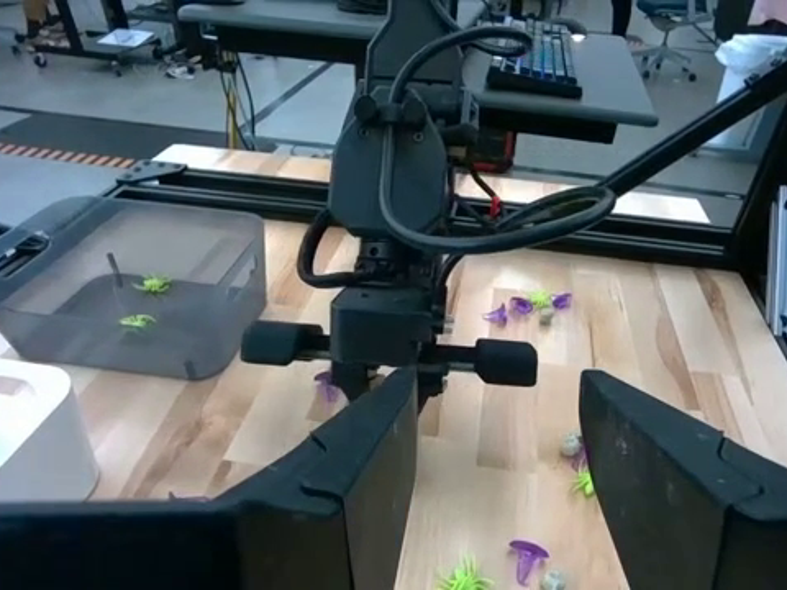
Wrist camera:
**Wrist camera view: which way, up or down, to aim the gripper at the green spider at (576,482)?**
That's a move down.

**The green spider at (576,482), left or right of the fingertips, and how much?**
Should be 7.5 cm to the right.

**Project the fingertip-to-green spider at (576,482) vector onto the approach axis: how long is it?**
Estimated 20.6 cm.

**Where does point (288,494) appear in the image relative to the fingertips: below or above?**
Point (288,494) appears below the fingertips in the image.

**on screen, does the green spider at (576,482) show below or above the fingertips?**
The green spider at (576,482) appears below the fingertips in the image.

